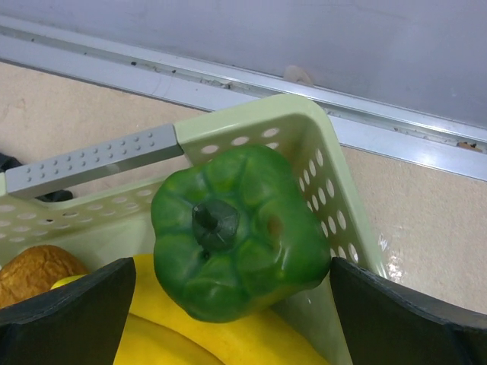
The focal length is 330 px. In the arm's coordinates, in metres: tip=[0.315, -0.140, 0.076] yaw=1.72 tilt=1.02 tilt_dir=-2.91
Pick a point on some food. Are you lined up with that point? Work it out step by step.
Food: pixel (46, 264)
Spot straight below the gripper: (231, 267)
Error right in the picture ≈ -0.108 m
Error up in the picture ≈ 0.003 m
Picture right, in the arm's axes = (cos(yaw), sin(yaw)) = (cos(1.72), sin(1.72)) = (-0.149, 0.989)
Picture up, in the arm's axes = (-sin(yaw), cos(yaw)) = (-0.989, -0.149)
Move = error right × picture right + error up × picture up = -0.108 × (-0.149, 0.989) + 0.003 × (-0.989, -0.149) = (0.013, -0.107) m
New position = tip + move = (0.315, -0.140) + (0.013, -0.107) = (0.328, -0.247) m
Length of the move = √(0.013² + (-0.107)²) = 0.108 m
Lined up (within 0.02 m)? 0.108 ≥ 0.02, so no
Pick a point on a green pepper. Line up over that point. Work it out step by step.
Green pepper: pixel (243, 254)
Spot straight below the gripper: (231, 267)
Error right in the picture ≈ 0.008 m
Error up in the picture ≈ 0.004 m
Picture right, in the arm's axes = (cos(yaw), sin(yaw)) = (cos(1.72), sin(1.72)) = (-0.149, 0.989)
Picture up, in the arm's axes = (-sin(yaw), cos(yaw)) = (-0.989, -0.149)
Move = error right × picture right + error up × picture up = 0.008 × (-0.149, 0.989) + 0.004 × (-0.989, -0.149) = (-0.005, 0.007) m
New position = tip + move = (0.315, -0.140) + (-0.005, 0.007) = (0.310, -0.133) m
Length of the move = √((-0.005)² + 0.007²) = 0.009 m
Lined up before moving (within 0.02 m)? 0.009 < 0.02, so yes
